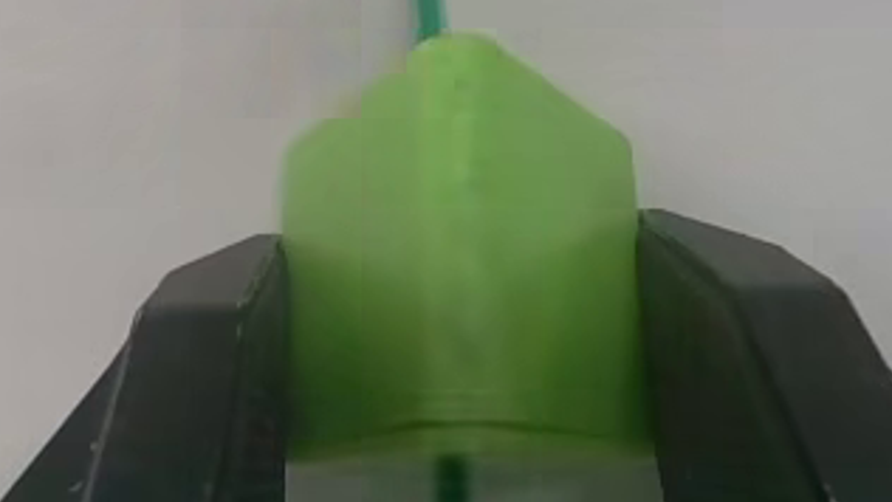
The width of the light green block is 2.9 centimetres.
